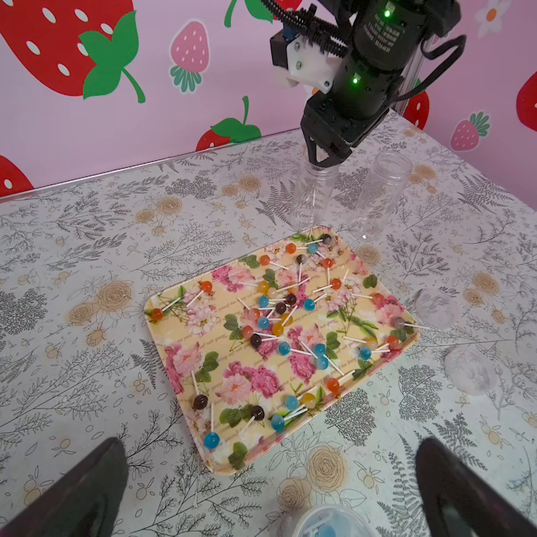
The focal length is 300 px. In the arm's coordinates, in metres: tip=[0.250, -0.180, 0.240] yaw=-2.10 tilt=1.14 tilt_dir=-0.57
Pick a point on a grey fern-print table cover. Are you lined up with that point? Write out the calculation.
Grey fern-print table cover: pixel (8, 368)
Going straight down, the gripper lands at: (251, 504)
Offset right in the picture ~ -0.270 m
Offset up in the picture ~ 0.113 m
Picture right, in the arm's axes = (cos(yaw), sin(yaw)) = (cos(-2.10), sin(-2.10)) = (-0.505, -0.863)
Picture up, in the arm's axes = (-sin(yaw), cos(yaw)) = (0.863, -0.505)
Move = offset right * picture right + offset up * picture up = -0.270 * (-0.505, -0.863) + 0.113 * (0.863, -0.505) = (0.234, 0.176) m
New position = tip + move = (0.250, -0.180) + (0.234, 0.176) = (0.484, -0.004) m
Length of the move = sqrt(0.234**2 + 0.176**2) = 0.293 m
Lined up (within 0.02 m)? 0.293 >= 0.02, so no
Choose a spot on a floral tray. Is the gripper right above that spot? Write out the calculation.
Floral tray: pixel (247, 377)
Going straight down, the gripper lands at: (251, 504)
Offset right in the picture ~ -0.010 m
Offset up in the picture ~ 0.109 m
Picture right, in the arm's axes = (cos(yaw), sin(yaw)) = (cos(-2.10), sin(-2.10)) = (-0.505, -0.863)
Picture up, in the arm's axes = (-sin(yaw), cos(yaw)) = (0.863, -0.505)
Move = offset right * picture right + offset up * picture up = -0.010 * (-0.505, -0.863) + 0.109 * (0.863, -0.505) = (0.099, -0.046) m
New position = tip + move = (0.250, -0.180) + (0.099, -0.046) = (0.349, -0.226) m
Length of the move = sqrt(0.099**2 + (-0.046)**2) = 0.109 m
Lined up (within 0.02 m)? 0.109 >= 0.02, so no
